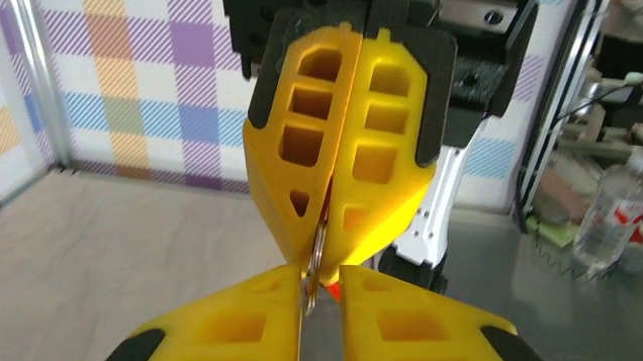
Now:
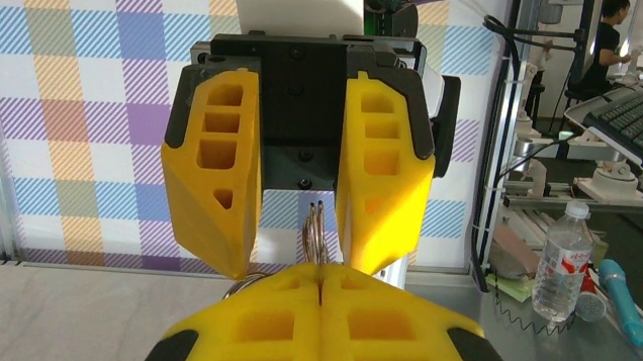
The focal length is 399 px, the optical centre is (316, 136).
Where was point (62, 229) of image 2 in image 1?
[111, 143]
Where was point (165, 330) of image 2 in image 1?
[208, 244]
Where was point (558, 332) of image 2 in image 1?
[598, 279]
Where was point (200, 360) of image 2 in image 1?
on the gripper
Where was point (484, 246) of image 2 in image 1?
[530, 188]
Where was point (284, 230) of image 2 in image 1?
hidden
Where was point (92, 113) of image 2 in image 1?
[135, 30]
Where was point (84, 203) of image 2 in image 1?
[130, 120]
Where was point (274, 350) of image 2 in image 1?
on the gripper
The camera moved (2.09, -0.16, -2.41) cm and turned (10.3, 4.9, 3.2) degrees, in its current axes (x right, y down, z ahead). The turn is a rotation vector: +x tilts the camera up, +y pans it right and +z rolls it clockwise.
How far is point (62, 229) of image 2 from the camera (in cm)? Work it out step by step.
Same point in image 1: (111, 143)
Lens distortion: small
Without the rotation = (111, 143) rotated by (-10.3, -4.9, -3.2) degrees = (63, 231)
Parallax in y = 231 - 229 = 2 px, too small to triangulate
Depth by eye ≈ 87.8 cm
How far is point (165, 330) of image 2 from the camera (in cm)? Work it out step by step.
Same point in image 1: (208, 244)
Lens distortion: small
Without the rotation = (208, 244) rotated by (-10.3, -4.9, -3.2) degrees = (170, 338)
Parallax in y = 338 - 330 = 8 px, too small to triangulate
Depth by eye ≈ 66.9 cm
